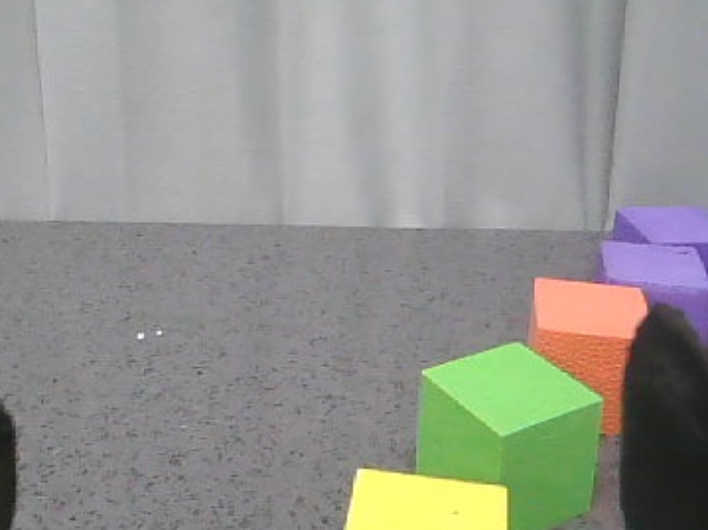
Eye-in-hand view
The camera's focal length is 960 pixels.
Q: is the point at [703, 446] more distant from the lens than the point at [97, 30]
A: Nope
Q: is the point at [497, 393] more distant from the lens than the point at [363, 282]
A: Nope
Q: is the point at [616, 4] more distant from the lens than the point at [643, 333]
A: Yep
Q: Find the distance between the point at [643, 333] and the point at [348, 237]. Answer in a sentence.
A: The actual distance between the point at [643, 333] and the point at [348, 237] is close to 656 mm.
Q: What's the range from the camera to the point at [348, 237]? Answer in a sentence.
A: Along the camera's viewing axis, the point at [348, 237] is 759 mm out.
